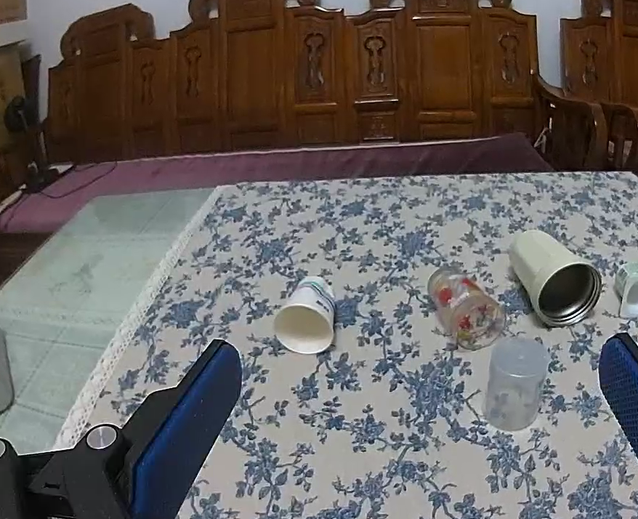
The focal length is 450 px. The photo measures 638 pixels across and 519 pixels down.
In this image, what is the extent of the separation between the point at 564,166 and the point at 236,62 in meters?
1.213

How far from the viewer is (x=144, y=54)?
1.598m

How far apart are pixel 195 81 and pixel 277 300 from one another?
1293 millimetres

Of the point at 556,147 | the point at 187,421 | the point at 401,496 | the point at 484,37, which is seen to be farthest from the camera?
the point at 484,37

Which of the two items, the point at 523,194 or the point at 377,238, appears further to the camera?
the point at 523,194

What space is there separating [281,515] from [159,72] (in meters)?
1.694

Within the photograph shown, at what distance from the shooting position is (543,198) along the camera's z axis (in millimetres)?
792

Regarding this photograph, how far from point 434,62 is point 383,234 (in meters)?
0.982

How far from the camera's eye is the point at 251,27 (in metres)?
1.497

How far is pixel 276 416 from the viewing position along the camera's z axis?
45.4 centimetres

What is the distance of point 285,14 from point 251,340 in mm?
1330

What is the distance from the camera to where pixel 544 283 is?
465 millimetres

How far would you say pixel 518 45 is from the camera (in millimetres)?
1346

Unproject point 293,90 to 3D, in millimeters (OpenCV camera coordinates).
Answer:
(-111, -605, 1546)

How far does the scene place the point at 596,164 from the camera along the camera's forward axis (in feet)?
3.047

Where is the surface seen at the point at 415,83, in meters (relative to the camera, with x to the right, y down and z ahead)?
(0.325, -0.622, 1.464)

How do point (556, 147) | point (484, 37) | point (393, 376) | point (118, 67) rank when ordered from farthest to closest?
point (118, 67) → point (484, 37) → point (556, 147) → point (393, 376)

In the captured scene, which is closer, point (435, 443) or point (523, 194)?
point (435, 443)

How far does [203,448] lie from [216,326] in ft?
1.660

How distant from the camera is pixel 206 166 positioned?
4.976 ft

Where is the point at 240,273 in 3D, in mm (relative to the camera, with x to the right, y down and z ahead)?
(-125, 23, 696)

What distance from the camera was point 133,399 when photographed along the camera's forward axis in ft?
1.601

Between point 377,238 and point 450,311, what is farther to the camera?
point 377,238
